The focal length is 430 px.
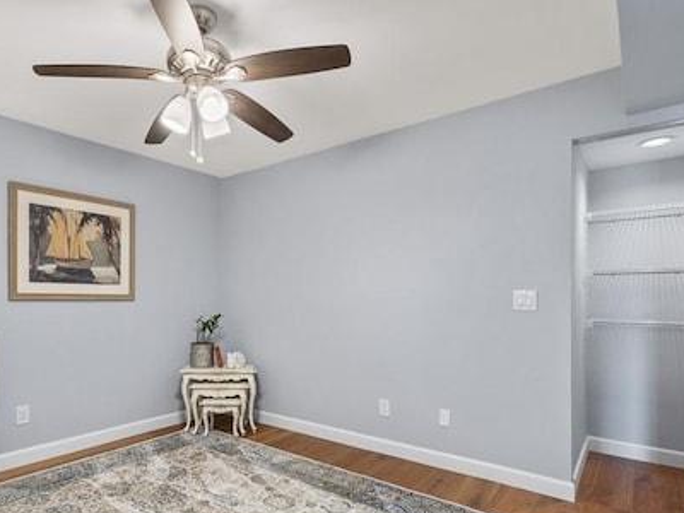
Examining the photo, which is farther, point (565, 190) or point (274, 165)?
point (274, 165)

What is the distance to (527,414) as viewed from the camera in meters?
2.76

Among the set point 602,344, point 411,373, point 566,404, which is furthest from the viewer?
point 602,344

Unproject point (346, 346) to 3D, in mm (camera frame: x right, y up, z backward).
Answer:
(7, -732, -3456)

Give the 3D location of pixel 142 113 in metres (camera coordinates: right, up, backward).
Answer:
(-1.33, 0.94, -2.75)

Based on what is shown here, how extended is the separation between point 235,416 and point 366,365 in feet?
3.95

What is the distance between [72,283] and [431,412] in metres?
2.78

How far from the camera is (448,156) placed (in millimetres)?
3126

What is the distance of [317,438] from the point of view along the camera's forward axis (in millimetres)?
3466

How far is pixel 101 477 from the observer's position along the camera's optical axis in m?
2.38

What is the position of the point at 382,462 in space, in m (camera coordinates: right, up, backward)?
(0.26, -1.46, -3.01)

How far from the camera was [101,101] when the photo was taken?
100.0 inches

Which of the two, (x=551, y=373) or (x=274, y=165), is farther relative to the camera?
(x=274, y=165)

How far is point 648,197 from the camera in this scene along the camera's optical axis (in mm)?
3650

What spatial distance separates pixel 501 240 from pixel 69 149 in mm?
3091

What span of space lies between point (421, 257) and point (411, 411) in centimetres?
110

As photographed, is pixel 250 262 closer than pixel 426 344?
No

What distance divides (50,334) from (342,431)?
7.74 feet

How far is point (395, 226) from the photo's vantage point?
10.8 feet

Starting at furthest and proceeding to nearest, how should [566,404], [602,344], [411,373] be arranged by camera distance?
[602,344], [411,373], [566,404]

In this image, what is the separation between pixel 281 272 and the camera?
383 cm

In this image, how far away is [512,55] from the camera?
2469 mm

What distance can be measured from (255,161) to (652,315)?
329cm
